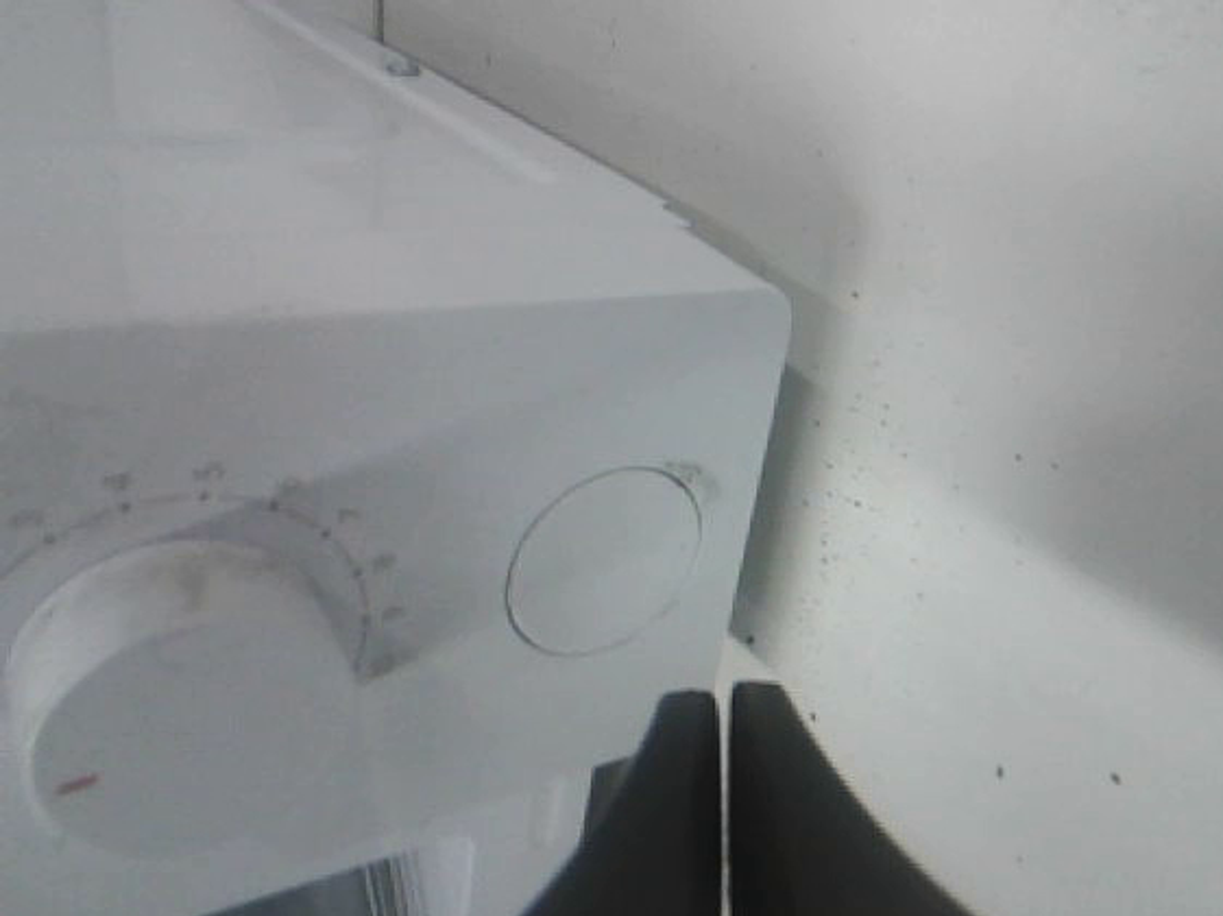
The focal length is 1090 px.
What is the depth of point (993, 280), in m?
0.15
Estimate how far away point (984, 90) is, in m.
0.15
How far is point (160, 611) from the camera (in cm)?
11.9
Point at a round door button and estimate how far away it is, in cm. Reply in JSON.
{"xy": [604, 559], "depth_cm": 16.7}
